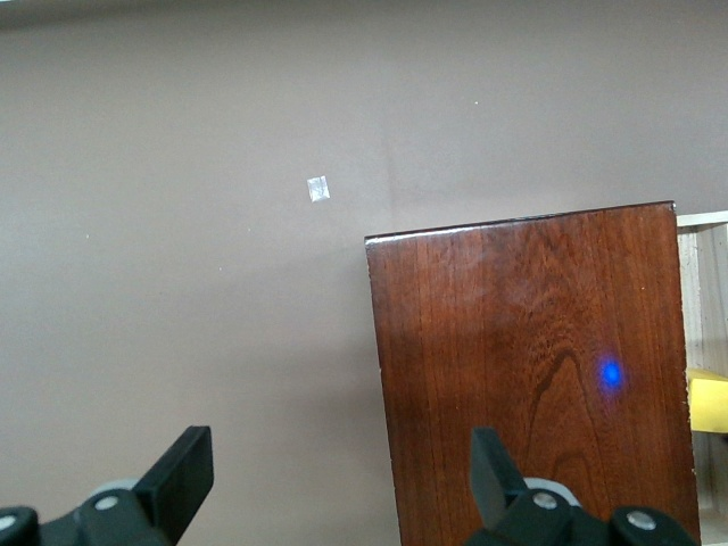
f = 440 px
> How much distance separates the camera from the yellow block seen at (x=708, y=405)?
411 millimeters
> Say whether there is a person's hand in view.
No, there isn't one in view.
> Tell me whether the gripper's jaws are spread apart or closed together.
The gripper's jaws are spread apart.
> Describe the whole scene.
A glossy reddish-brown wooden panel with a glowing blue spot on it stands out against a plain grey-beige surface. Behind its right edge is a pale wooden structure with a yellow object partly in view, and a small shiny silver square sits on the plain surface. Black gripper parts reach in from the bottom of the picture.
